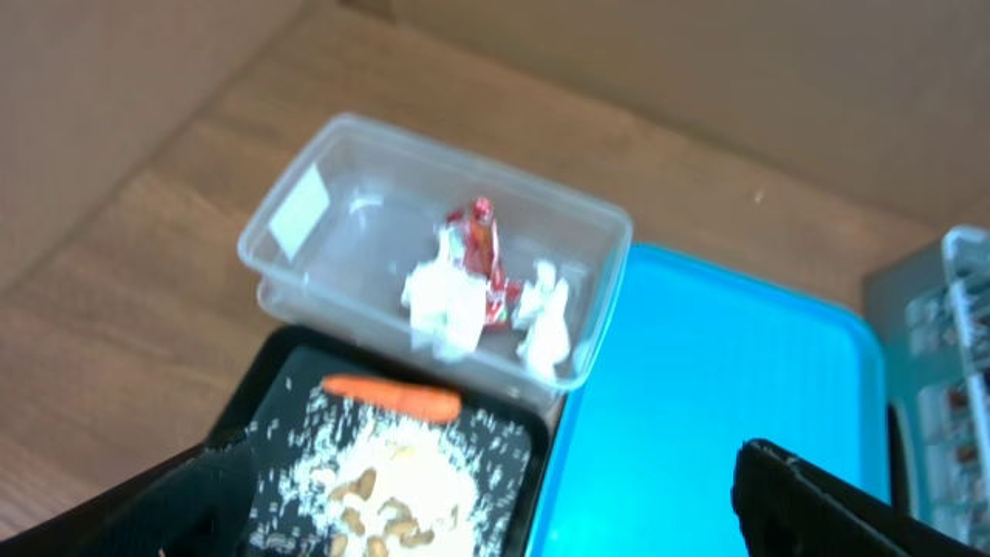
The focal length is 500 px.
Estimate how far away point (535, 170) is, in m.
0.630
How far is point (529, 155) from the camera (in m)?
0.642
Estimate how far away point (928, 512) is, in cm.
42.7
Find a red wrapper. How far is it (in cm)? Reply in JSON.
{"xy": [472, 223], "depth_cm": 51.5}
